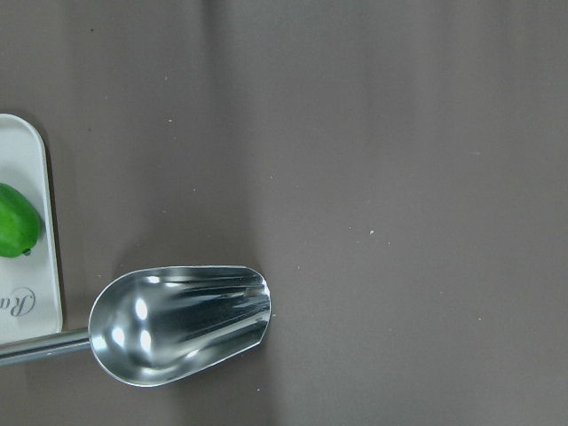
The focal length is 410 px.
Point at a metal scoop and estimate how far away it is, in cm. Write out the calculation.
Pixel: (164, 324)
Edges: (8, 345), (269, 312)
Size in pixels = sqrt((269 - 8)^2 + (345 - 312)^2) = 263 px
Real size ≈ 21.3 cm
Distance from the camera = focal length * real size / size in pixels = 410 * 21.3 / 263 = 33.2 cm
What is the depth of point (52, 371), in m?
0.385
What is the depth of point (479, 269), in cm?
34.9
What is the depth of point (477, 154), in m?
0.342
